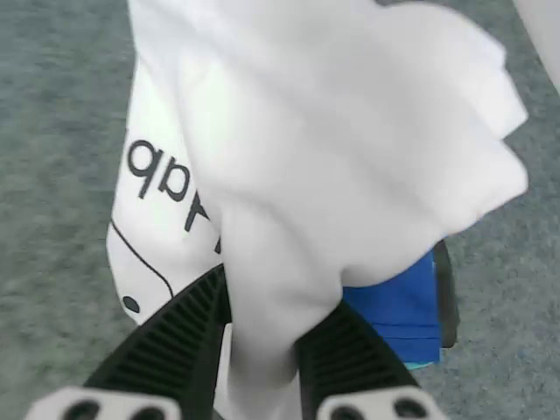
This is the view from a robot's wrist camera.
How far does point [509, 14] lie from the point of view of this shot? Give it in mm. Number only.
346
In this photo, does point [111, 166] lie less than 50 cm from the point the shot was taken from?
Yes
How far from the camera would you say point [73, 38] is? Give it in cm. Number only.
28.8
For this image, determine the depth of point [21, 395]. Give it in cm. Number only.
25.0
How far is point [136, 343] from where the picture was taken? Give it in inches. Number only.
3.5
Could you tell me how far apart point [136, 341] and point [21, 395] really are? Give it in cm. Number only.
22.9
